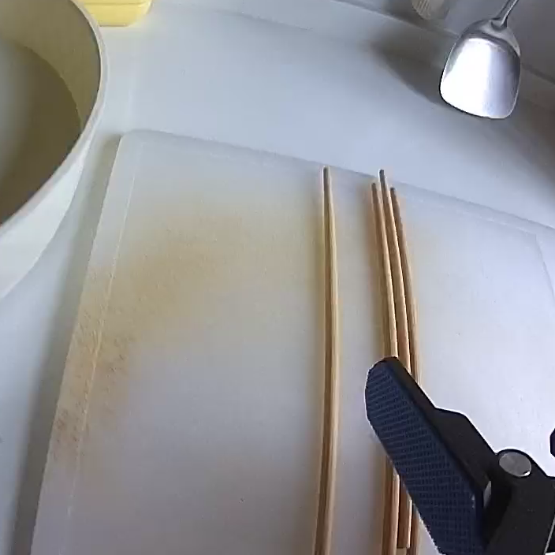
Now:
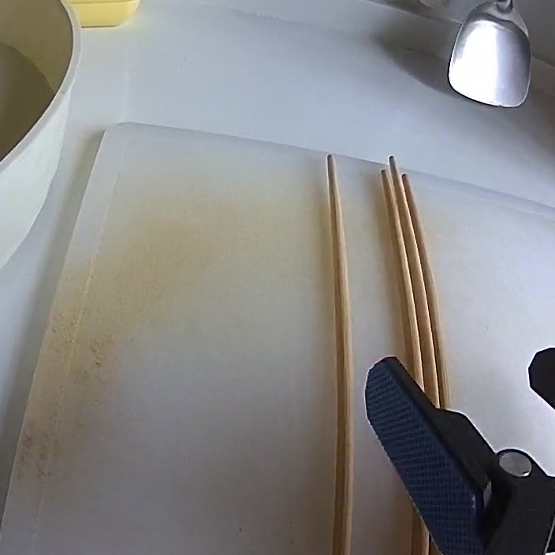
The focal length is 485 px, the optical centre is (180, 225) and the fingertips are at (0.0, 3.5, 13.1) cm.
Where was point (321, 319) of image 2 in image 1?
[313, 323]
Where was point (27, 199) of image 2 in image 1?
[60, 211]
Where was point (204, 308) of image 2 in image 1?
[212, 310]
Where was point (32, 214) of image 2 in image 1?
[59, 220]
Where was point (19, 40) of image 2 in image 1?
[39, 44]
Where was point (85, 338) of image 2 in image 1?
[109, 334]
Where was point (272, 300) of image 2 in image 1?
[271, 304]
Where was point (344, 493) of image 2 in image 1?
[328, 473]
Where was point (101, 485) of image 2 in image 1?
[126, 463]
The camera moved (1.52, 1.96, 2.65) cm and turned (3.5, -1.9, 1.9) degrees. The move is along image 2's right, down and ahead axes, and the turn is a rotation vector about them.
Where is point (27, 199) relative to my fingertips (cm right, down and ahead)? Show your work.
Match in image 1: (60, 211)
Lens distortion: small
Corrected for the turn = (60, 211) rotated by (-3.5, 1.9, -1.9) degrees = (77, 244)
Parallax in x = 77 - 27 = 50 px
Pixels from centre = 77 - 180 = -103 px
Depth = (focal length * move right - pixels from centre * move ahead) / parallax = (485 * 1.52 - (-103) * 2.65) / 50 = (737.2 - (-272.95)) / 50 = 1010.15 / 50 = 20.2 cm
Right of the camera: about -6.6 cm
Down from the camera: about -1.1 cm
Offset = (right, down, depth) - fingertips = (-6.6, -1.1, 20.2) - (0.0, 3.5, 13.1) = (-6.6, -4.6, 7.1) cm
Between the fingers? no
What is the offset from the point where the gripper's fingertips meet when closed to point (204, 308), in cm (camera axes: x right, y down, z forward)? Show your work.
Match in image 1: (212, 310)
Lens distortion: small
Corrected for the turn = (212, 310) rotated by (-3.5, 1.9, -1.9) degrees = (232, 340)
Parallax in y = 340 - 308 = 32 px
Pixels from centre = 340 - 225 = 115 px
Depth = (focal length * move down - pixels from centre * move ahead) / parallax = (485 * 1.96 - 115 * 2.65) / 32 = (950.6 - 304.75) / 32 = 645.85 / 32 = 20.2 cm
Right of the camera = (x - centre x) * depth / focal length = (204 - 180) * 20.2 / 485 = 1.0 cm
Down from the camera = (y - centre y) * depth / focal length = (308 - 225) * 20.2 / 485 = 3.5 cm
Offset = (right, down, depth) - fingertips = (1.0, 3.5, 20.2) - (0.0, 3.5, 13.1) = (1.0, 0.0, 7.1) cm
Between the fingers? no
